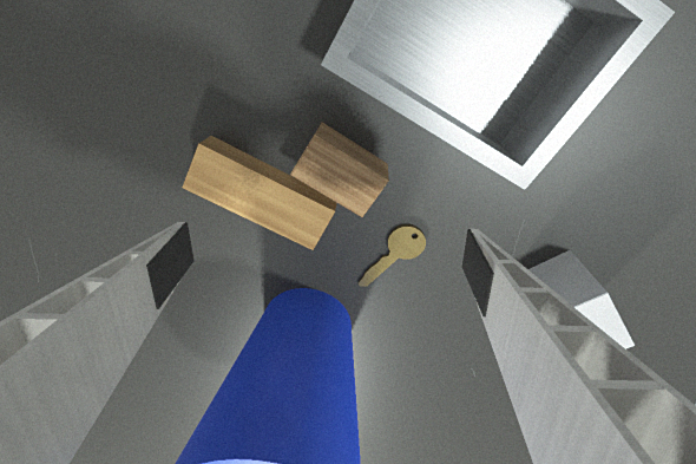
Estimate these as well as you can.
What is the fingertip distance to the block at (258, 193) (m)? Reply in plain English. From the fingertips, the distance to the block at (258, 193) comes to 0.082 m.
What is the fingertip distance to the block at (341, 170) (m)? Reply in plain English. From the fingertips, the distance to the block at (341, 170) comes to 0.057 m.
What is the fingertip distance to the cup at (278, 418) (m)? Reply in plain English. From the fingertips, the distance to the cup at (278, 418) comes to 0.077 m.
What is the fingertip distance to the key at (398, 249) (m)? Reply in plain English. From the fingertips, the distance to the key at (398, 249) comes to 0.099 m.
